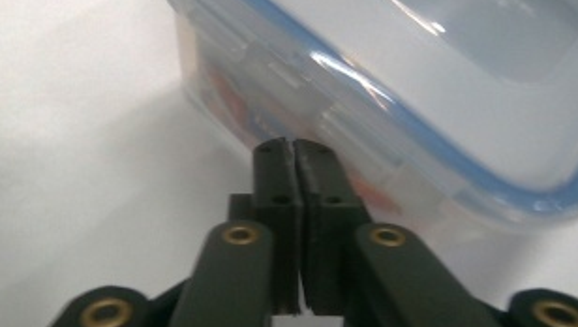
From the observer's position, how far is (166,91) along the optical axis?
15.5 cm

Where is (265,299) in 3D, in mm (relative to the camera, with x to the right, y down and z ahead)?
(-4, 21, 62)

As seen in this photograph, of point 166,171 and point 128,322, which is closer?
point 128,322

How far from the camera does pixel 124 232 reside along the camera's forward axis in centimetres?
12.5

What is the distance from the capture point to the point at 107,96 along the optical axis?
0.489ft

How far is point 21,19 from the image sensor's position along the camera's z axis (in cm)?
16.0

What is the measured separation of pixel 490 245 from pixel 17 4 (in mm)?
207

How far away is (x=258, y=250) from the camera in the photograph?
0.241ft

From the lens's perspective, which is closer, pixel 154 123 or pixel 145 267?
pixel 145 267

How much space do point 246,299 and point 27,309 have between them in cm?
8.6

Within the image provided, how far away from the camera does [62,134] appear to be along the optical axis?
138 mm

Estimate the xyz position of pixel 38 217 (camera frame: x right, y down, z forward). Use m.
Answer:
(-0.079, 0.017, 0.122)

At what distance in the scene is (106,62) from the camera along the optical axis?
0.514ft

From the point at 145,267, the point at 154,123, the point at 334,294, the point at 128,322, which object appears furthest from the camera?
the point at 154,123

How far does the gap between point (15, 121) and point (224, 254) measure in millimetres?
111

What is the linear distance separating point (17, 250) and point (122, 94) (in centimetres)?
6.5

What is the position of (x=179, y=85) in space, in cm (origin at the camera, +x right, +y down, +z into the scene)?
(-4.3, -3.0, 15.7)

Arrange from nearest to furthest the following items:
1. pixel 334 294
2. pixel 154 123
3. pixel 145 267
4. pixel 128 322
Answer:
pixel 128 322 < pixel 334 294 < pixel 145 267 < pixel 154 123

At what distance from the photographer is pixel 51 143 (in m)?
0.136

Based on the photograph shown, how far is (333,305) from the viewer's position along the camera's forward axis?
0.085 meters

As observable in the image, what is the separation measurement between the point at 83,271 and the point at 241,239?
67 mm

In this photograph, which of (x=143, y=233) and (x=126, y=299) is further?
(x=143, y=233)

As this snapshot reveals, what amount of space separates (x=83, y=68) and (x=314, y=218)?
4.66 inches
